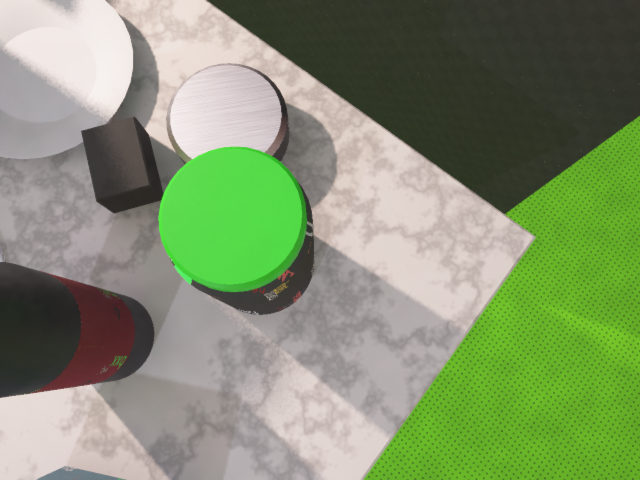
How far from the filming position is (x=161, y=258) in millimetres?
375

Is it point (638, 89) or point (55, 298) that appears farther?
point (638, 89)

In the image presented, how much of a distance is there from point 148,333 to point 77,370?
0.09m

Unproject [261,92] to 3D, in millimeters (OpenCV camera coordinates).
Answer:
(-41, -103, 364)

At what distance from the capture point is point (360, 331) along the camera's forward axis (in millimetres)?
365

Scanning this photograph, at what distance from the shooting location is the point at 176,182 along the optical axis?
24.5cm

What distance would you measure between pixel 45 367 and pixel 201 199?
0.10m

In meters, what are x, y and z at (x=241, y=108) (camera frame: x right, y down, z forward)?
(-0.055, -0.091, 0.362)

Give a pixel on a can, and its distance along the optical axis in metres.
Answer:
[227, 112], 0.361 metres

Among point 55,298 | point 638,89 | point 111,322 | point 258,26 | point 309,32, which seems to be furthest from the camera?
point 258,26

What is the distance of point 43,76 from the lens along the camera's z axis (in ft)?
1.31

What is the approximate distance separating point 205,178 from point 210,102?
136 mm

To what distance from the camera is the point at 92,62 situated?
40.2 cm

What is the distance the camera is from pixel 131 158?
1.165ft

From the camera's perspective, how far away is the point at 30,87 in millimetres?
398

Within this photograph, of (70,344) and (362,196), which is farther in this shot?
(362,196)

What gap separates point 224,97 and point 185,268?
0.556ft

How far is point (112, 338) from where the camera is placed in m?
0.29
